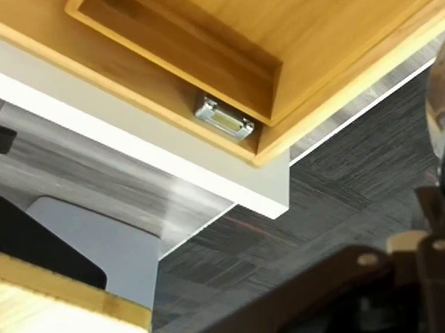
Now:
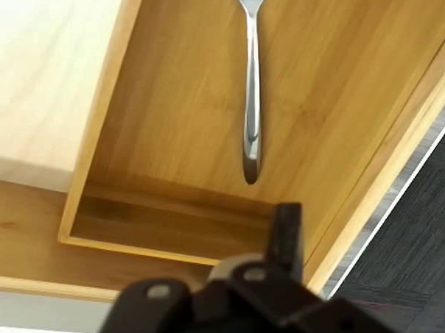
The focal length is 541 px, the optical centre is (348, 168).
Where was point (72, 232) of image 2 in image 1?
[80, 8]
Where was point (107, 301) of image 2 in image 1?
[98, 85]
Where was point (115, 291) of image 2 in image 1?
[107, 79]
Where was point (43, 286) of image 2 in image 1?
[40, 48]
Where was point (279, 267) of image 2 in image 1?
on the gripper
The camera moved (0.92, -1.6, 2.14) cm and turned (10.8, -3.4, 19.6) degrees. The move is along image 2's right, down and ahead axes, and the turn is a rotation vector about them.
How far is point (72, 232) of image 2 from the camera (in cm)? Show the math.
Same point in image 1: (80, 8)
Lens distortion: small
Corrected for the turn = (80, 8) rotated by (-10.8, 3.4, -19.6) degrees = (104, 203)
Shift in x = 104 − 72 = 32 px
Pixels from centre = 104 − 348 = -244 px
Depth = (focal length × move right − pixels from centre × move ahead) / shift = (541 × 0.92 − (-244) × 2.14) / 32 = (497.72 − (-522.16)) / 32 = 1019.88 / 32 = 31.9 cm
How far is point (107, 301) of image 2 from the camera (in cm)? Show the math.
Same point in image 1: (98, 85)
Lens distortion: small
Corrected for the turn = (98, 85) rotated by (-10.8, 3.4, -19.6) degrees = (139, 268)
Shift in y = 268 − 301 = -33 px
Pixels from centre = 268 − 168 = 100 px
Depth = (focal length × move down − pixels from centre × move ahead) / shift = (541 × (-1.6) − 100 × 2.14) / (-33) = (-865.6 − 214) / (-33) = -1079.6 / (-33) = 32.7 cm
